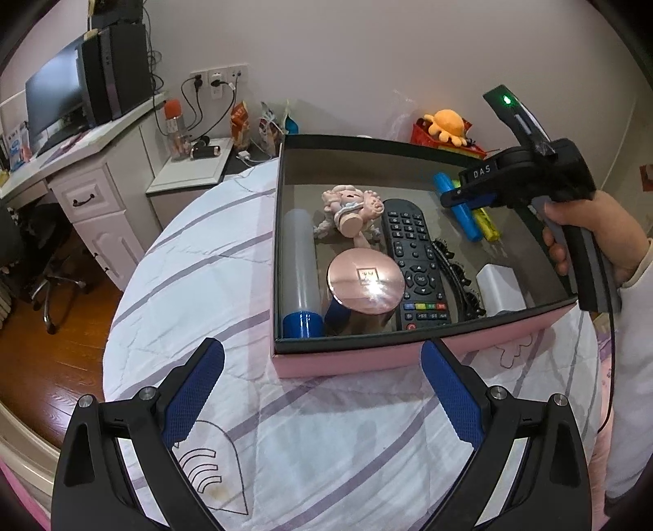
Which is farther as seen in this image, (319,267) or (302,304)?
(319,267)

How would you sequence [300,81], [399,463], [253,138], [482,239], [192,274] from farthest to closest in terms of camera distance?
1. [253,138]
2. [300,81]
3. [482,239]
4. [192,274]
5. [399,463]

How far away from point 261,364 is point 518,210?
12.40 inches

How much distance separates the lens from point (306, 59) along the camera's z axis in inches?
29.60

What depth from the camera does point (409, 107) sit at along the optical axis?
847 millimetres

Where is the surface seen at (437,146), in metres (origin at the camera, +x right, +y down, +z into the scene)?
(0.495, -0.514, 0.892)

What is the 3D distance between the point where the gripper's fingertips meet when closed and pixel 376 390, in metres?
0.06

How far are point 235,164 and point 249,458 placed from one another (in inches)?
38.49

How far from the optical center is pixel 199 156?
84.6 cm

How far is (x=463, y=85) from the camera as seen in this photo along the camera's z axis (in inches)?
32.74

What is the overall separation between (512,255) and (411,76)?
1.03 meters

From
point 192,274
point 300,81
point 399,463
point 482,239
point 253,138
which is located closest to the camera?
point 399,463

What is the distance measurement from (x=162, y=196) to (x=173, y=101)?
378mm

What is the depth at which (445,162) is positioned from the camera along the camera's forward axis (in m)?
0.28

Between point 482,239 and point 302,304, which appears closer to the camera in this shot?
point 302,304

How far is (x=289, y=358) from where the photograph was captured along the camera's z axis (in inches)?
4.76

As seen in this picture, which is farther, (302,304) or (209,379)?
(302,304)

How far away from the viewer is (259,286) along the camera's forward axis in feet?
0.63

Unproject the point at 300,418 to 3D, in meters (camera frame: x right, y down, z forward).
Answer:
(-0.012, 0.092, 0.135)

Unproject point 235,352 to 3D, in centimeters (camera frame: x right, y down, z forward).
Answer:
(-5.7, 5.6, 15.6)

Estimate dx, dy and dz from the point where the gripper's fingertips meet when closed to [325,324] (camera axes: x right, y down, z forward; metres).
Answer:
(0.004, 0.001, 0.027)

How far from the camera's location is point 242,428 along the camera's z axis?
4.92 inches

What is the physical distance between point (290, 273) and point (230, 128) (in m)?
1.06

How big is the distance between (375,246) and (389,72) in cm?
104.2

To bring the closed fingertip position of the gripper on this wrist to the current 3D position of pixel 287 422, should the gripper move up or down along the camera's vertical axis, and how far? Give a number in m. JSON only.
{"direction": "down", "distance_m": 0.059}

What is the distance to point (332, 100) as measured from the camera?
90.8cm

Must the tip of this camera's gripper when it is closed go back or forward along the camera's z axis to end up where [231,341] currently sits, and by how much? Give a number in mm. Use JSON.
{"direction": "forward", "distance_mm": 30}
